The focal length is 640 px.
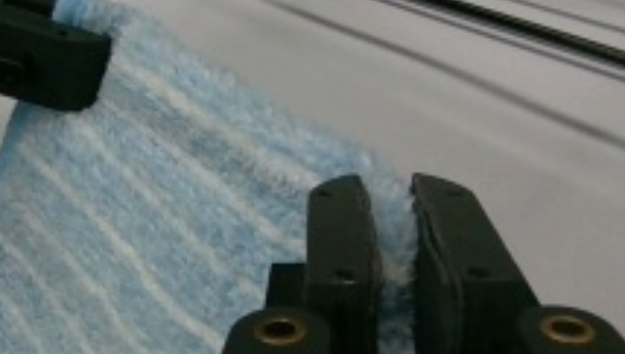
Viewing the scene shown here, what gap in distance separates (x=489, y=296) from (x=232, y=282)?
0.08m

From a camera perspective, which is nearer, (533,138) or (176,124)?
(176,124)

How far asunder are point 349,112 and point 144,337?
108 mm

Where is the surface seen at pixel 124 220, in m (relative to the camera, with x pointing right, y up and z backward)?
(-0.049, -0.012, -0.168)

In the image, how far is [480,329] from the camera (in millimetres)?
76

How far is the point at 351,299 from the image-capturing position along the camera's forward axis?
77 millimetres

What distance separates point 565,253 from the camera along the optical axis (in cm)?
16.4

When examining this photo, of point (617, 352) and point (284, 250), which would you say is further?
point (284, 250)

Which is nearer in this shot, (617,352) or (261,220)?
(617,352)

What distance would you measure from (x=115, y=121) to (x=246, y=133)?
0.05m

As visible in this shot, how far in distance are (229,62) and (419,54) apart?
84mm

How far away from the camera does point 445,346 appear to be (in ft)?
0.26

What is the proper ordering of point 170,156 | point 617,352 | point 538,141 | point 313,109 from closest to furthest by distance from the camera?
point 617,352
point 170,156
point 538,141
point 313,109

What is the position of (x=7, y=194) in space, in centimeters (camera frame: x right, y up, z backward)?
(-8.9, -0.5, -18.7)

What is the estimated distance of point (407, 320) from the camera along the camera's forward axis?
3.94 inches

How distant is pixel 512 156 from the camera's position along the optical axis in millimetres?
188

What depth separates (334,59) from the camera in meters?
0.24

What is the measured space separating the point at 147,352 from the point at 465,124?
11.7 centimetres

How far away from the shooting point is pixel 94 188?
0.17 meters

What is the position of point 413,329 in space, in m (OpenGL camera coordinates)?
(0.016, -0.024, -0.099)

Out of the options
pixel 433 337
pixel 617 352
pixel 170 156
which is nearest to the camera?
pixel 617 352

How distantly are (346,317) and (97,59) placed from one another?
0.400 ft

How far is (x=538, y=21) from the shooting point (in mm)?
216
